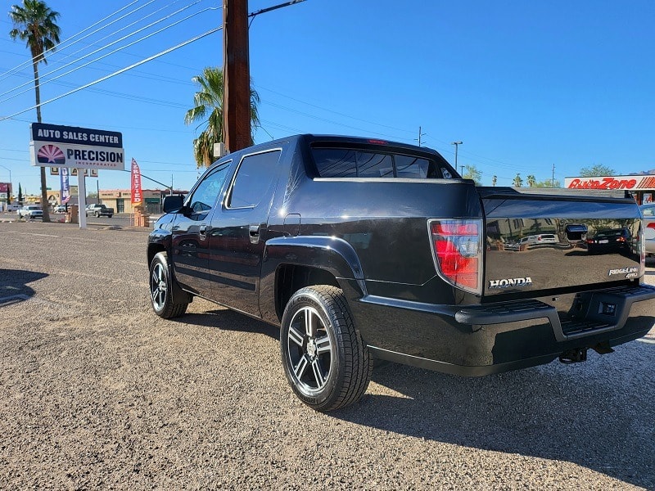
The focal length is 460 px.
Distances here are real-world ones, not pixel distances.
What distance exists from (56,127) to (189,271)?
30.3 m

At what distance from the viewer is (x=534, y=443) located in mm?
2701

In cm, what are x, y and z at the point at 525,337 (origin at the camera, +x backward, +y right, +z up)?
(-240, 103, -48)

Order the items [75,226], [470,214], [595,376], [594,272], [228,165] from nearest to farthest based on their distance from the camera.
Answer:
[470,214], [594,272], [595,376], [228,165], [75,226]

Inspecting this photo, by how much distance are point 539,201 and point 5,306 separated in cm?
682

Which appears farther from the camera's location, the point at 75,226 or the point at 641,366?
the point at 75,226

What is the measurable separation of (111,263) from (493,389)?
9.79m

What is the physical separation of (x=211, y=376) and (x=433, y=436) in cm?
183

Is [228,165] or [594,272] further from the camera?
[228,165]

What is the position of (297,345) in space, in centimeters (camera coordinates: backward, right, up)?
(-323, -21, -71)

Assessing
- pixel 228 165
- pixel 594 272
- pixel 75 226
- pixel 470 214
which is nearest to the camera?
pixel 470 214

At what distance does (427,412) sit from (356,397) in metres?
0.55

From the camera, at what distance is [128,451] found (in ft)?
8.44

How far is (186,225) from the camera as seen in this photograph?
4.97 m

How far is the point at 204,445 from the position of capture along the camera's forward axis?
263 centimetres

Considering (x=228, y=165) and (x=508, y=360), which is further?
(x=228, y=165)

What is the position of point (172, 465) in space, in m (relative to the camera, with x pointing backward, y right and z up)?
(-2.44, -0.82, -1.17)

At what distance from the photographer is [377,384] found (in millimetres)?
3580

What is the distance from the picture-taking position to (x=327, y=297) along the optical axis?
2.94 m

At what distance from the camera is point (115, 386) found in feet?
11.4

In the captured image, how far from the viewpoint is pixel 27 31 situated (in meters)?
34.2

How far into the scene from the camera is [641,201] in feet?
145

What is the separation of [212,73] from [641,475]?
2250 centimetres
